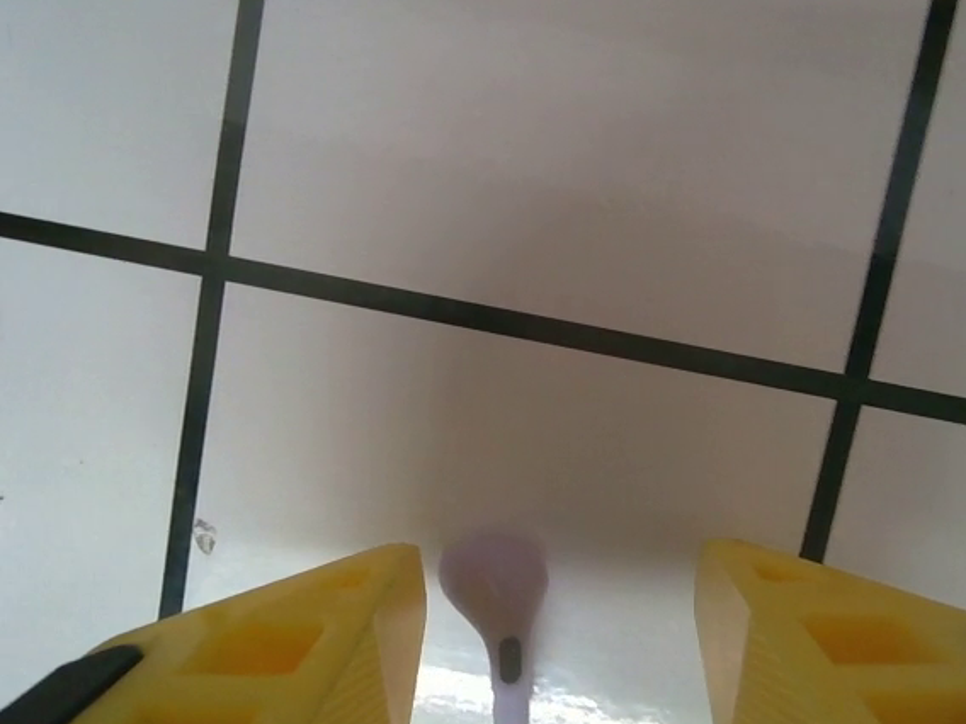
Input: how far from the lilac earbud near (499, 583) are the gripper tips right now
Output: 1.8cm
